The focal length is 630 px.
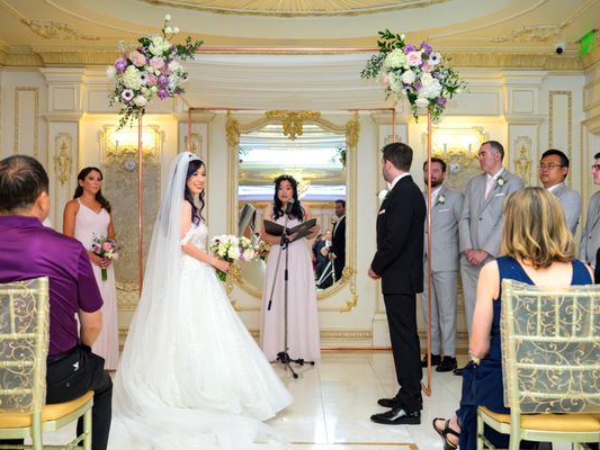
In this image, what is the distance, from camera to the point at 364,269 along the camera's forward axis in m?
7.13

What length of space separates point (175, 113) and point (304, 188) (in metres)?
1.66

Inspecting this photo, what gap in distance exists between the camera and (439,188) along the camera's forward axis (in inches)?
248

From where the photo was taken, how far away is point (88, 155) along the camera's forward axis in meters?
7.07

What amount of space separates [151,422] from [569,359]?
2494 mm

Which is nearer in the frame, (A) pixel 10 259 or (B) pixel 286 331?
(A) pixel 10 259

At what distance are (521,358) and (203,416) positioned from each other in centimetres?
216

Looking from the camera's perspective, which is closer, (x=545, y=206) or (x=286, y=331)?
(x=545, y=206)

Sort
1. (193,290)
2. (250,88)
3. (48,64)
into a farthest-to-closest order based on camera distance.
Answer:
(48,64) > (250,88) > (193,290)

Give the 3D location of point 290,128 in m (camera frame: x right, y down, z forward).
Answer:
(-0.10, -1.10, 7.18)

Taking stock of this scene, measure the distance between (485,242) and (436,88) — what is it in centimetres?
184

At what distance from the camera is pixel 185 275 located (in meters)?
4.27

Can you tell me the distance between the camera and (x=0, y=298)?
224cm

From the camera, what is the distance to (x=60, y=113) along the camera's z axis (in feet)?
22.3

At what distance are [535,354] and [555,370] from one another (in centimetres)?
10

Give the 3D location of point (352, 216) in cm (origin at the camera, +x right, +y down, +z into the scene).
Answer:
(60, -10, 713)

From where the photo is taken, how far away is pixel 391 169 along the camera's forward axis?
169 inches

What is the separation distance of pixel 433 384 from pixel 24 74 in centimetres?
541

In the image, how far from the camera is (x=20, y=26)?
6014 millimetres

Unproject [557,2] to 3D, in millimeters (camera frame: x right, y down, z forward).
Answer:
(2189, -1888, 5351)

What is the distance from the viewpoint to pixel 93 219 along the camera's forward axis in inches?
225

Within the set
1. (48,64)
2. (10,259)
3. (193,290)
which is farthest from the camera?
(48,64)
